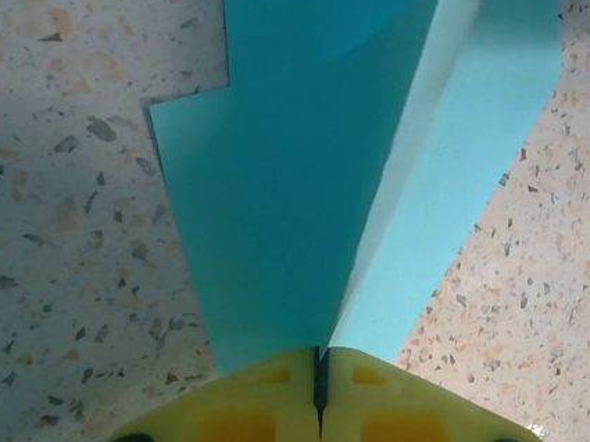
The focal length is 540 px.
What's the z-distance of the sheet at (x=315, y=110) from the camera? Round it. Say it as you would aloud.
Eleven centimetres
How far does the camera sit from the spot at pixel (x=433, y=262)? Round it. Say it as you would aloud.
Thirteen centimetres
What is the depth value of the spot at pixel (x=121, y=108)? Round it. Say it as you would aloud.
Nine centimetres
